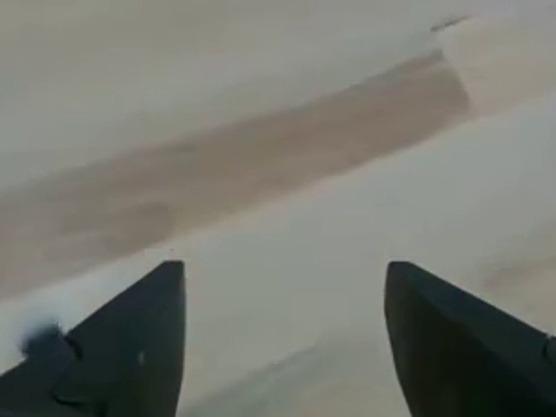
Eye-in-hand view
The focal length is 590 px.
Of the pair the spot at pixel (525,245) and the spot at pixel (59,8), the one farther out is the spot at pixel (525,245).
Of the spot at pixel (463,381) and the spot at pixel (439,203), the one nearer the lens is the spot at pixel (463,381).
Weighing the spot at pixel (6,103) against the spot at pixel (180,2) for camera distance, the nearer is the spot at pixel (6,103).
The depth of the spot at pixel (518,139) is 22.3 centimetres.
